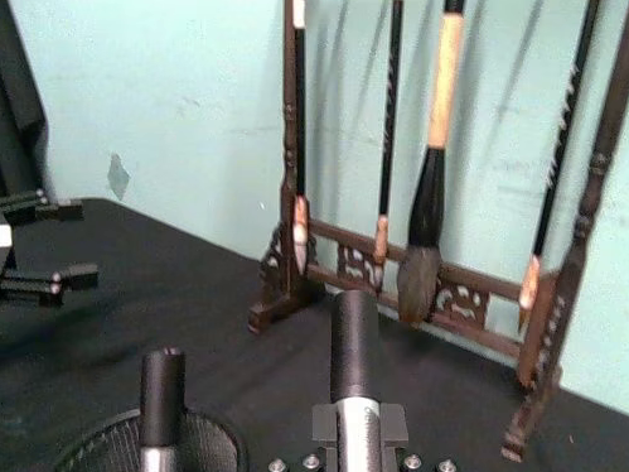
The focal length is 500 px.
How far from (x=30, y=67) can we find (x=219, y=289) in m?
0.633

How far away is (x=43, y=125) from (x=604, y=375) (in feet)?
3.206

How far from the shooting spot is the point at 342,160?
49.2cm

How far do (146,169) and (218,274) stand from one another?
0.249 meters

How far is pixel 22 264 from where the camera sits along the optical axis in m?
0.622

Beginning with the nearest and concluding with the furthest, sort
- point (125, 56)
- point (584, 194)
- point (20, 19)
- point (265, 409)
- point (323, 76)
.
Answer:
point (584, 194)
point (265, 409)
point (323, 76)
point (125, 56)
point (20, 19)

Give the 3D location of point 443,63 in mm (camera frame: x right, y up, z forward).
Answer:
(81, 108, 314)

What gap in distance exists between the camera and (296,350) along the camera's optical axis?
45.1 cm

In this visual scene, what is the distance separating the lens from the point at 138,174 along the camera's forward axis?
30.29 inches

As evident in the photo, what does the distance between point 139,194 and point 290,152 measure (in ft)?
1.390

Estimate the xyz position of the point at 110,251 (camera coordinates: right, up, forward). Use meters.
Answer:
(-0.264, -0.021, 0.652)

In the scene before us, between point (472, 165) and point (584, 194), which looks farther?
point (472, 165)

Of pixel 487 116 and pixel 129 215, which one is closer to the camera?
pixel 487 116

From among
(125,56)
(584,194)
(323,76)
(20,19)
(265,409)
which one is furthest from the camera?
(20,19)

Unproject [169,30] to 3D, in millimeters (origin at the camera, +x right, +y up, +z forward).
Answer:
(-174, 246, 615)

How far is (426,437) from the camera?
35.0 centimetres

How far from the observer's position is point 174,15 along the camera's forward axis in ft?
1.972

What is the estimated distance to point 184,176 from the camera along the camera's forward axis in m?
0.684

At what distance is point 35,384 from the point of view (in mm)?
409

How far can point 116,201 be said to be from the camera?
837 millimetres

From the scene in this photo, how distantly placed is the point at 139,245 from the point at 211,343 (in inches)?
10.31

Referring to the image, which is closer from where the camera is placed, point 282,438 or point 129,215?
point 282,438

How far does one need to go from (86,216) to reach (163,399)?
61.3 cm
